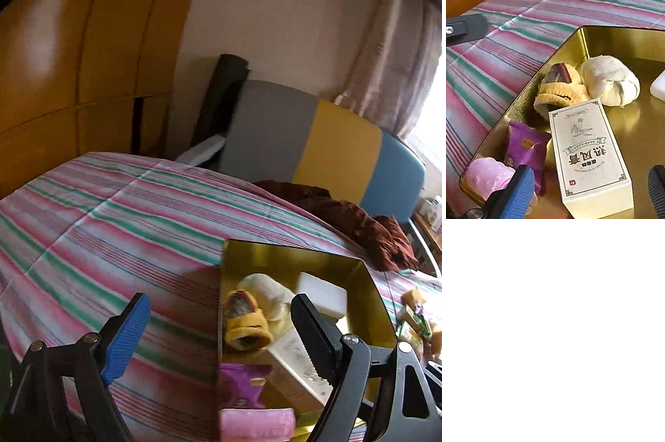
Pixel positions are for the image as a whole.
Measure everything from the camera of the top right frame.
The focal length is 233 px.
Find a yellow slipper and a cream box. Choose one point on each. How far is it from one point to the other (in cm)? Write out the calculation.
Yellow slipper: pixel (558, 87), depth ≈ 25.6 cm
Cream box: pixel (590, 164), depth ≈ 17.4 cm
Gap in the image plane ≈ 7.3 cm
Depth gap = 25.6 - 17.4 = 8.2 cm
Distance = √(gap in the image plane² + depth gap²) = √(7.3² + 8.2²) = 11.0 cm
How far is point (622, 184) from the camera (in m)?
0.157
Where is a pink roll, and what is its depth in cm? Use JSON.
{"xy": [486, 177], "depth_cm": 17.0}
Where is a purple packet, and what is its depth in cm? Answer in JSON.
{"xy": [523, 148], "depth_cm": 21.4}
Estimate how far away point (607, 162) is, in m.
0.172
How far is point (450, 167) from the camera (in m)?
0.266
